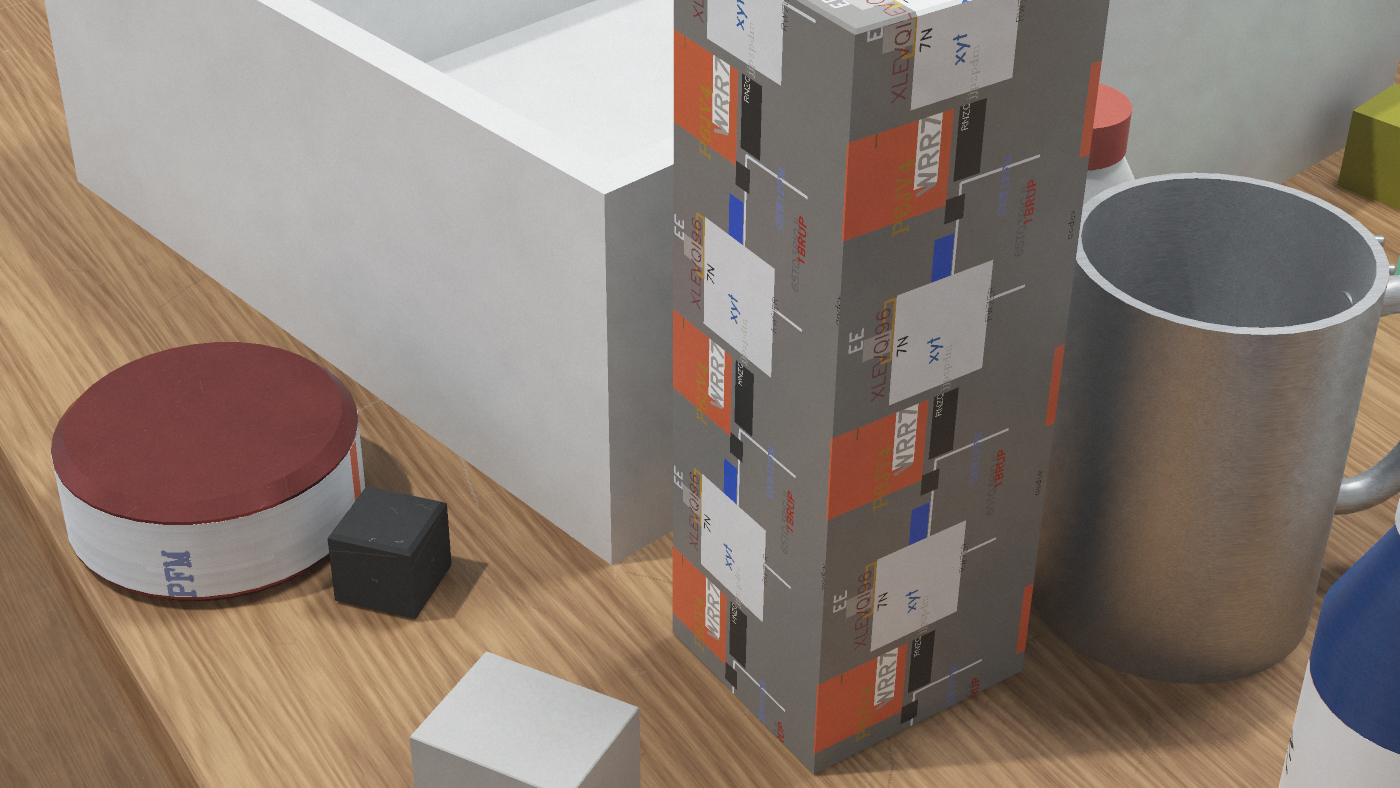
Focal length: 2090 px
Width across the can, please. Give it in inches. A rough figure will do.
3

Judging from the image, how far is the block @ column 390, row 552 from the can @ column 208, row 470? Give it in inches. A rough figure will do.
2

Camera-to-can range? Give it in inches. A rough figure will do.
22

